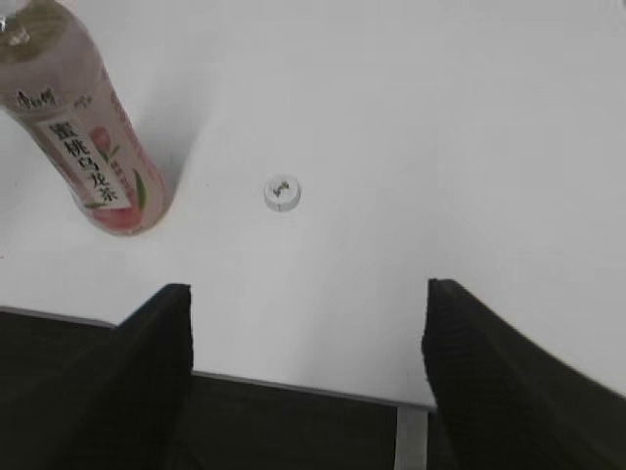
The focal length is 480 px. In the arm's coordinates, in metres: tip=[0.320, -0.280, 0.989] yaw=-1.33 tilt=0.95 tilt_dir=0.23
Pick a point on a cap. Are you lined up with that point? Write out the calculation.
Cap: at (282, 192)
Going straight down, the gripper lands at: (299, 428)
Gap right in the picture ≈ -0.014 m
Gap up in the picture ≈ 0.177 m
Picture right, in the arm's axes = (cos(yaw), sin(yaw)) = (cos(-1.33), sin(-1.33)) = (0.238, -0.971)
Picture up, in the arm's axes = (-sin(yaw), cos(yaw)) = (0.971, 0.238)
Move = gap right · picture right + gap up · picture up = -0.014 · (0.238, -0.971) + 0.177 · (0.971, 0.238) = (0.169, 0.056) m
Target = tip + move = (0.320, -0.280) + (0.169, 0.056) = (0.489, -0.224) m
Distance to move = √(0.169² + 0.056²) = 0.178 m
Lined up (within 0.02 m)? 0.178 ≥ 0.02, so no
